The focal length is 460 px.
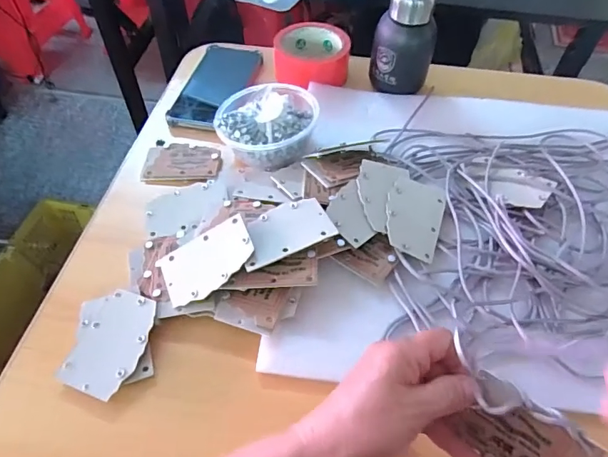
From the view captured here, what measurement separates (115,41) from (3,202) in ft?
2.472

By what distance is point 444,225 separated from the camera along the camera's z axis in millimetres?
444

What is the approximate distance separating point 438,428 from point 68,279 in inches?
13.20

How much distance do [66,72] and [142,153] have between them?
148.4cm

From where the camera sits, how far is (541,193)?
18.14 inches

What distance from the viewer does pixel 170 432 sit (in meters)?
0.347

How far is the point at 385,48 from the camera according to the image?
554 millimetres

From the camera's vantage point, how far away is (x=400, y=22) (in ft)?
1.759

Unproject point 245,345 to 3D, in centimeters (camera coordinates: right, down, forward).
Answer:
(-4.8, 9.6, 38.1)

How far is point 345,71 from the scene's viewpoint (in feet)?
1.985

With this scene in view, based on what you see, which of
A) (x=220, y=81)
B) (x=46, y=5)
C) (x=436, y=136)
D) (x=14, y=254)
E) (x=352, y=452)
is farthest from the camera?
(x=46, y=5)

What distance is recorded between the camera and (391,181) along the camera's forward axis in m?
0.456

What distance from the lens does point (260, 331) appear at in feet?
1.258

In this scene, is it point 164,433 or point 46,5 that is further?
point 46,5

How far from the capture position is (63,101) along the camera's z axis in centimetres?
167.8

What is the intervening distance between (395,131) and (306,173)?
5.34 inches

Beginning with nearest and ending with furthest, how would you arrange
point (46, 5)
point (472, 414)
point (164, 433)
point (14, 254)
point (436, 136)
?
point (472, 414) → point (164, 433) → point (436, 136) → point (14, 254) → point (46, 5)

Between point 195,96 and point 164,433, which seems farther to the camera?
point 195,96

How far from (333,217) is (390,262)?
0.066 m

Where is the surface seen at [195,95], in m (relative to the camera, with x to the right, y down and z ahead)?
(-0.136, -0.166, 0.578)

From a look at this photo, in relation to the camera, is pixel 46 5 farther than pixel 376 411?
Yes

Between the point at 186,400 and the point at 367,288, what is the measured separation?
0.175 meters

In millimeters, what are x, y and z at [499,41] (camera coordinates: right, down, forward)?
(435, -418, 1031)
